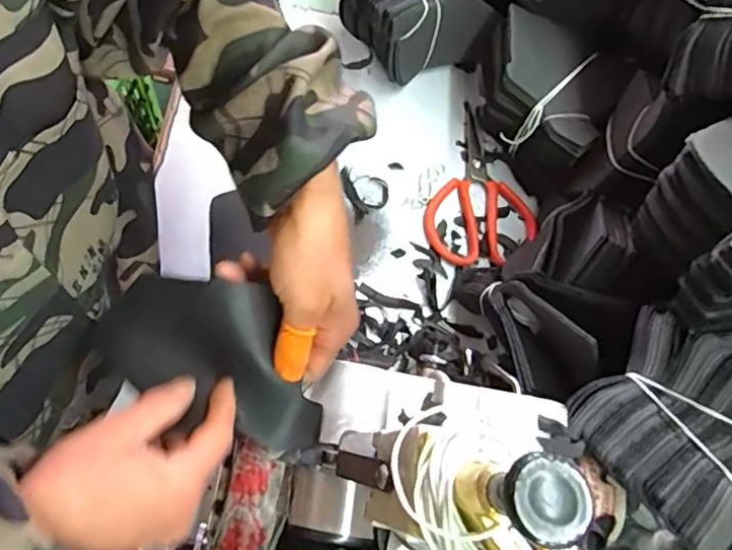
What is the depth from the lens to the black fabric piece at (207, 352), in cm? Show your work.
Opposite edges: (101, 318), (318, 443)
Actual span parallel to the image plane ≈ 15.5 cm
Apparent span = √((318 − 101)² + (443 − 318)²) = 250 px
Focal length ≈ 570 px
Depth = focal length × actual span ÷ apparent span = 570 × 15.5 ÷ 250 = 35.3 cm
